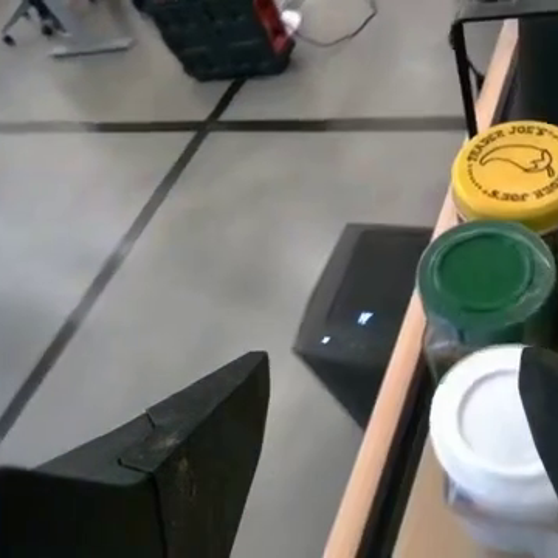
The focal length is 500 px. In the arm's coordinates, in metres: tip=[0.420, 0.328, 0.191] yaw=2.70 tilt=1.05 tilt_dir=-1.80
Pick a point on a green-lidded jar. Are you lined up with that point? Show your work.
Green-lidded jar: at (489, 262)
Going straight down, the gripper lands at: (433, 426)
Gap right in the picture ≈ 0.023 m
Gap up in the picture ≈ 0.050 m
Picture right, in the arm's axes = (cos(yaw), sin(yaw)) = (cos(2.70), sin(2.70)) = (-0.904, 0.427)
Picture up, in the arm's axes = (-sin(yaw), cos(yaw)) = (-0.427, -0.904)
Move = gap right × picture right + gap up × picture up = 0.023 × (-0.904, 0.427) + 0.050 × (-0.427, -0.904) = (-0.042, -0.035) m
New position = tip + move = (0.420, 0.328) + (-0.042, -0.035) = (0.378, 0.293) m
Length of the move = √((-0.042)² + (-0.035)²) = 0.055 m
Lined up (within 0.02 m)? 0.055 ≥ 0.02, so no
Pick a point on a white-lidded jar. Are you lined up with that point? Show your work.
White-lidded jar: at (501, 498)
Going straight down, the gripper lands at: (433, 426)
Gap right in the picture ≈ 0.013 m
Gap up in the picture ≈ -0.018 m
Picture right, in the arm's axes = (cos(yaw), sin(yaw)) = (cos(2.70), sin(2.70)) = (-0.904, 0.427)
Picture up, in the arm's axes = (-sin(yaw), cos(yaw)) = (-0.427, -0.904)
Move = gap right × picture right + gap up × picture up = 0.013 × (-0.904, 0.427) + (-0.018) × (-0.427, -0.904) = (-0.004, 0.022) m
New position = tip + move = (0.420, 0.328) + (-0.004, 0.022) = (0.416, 0.350) m
Length of the move = √((-0.004)² + 0.022²) = 0.022 m
Lined up (within 0.02 m)? 0.022 ≥ 0.02, so no
